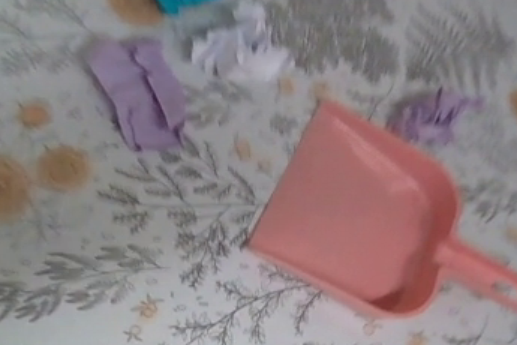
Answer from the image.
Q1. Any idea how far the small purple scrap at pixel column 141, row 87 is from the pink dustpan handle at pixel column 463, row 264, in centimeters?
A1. 25.1

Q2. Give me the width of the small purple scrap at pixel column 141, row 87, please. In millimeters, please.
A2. 45

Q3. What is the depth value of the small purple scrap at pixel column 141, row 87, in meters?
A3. 0.365

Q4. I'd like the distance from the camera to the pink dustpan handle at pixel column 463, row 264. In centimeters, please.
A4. 41.6

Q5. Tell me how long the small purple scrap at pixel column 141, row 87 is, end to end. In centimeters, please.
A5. 7.3

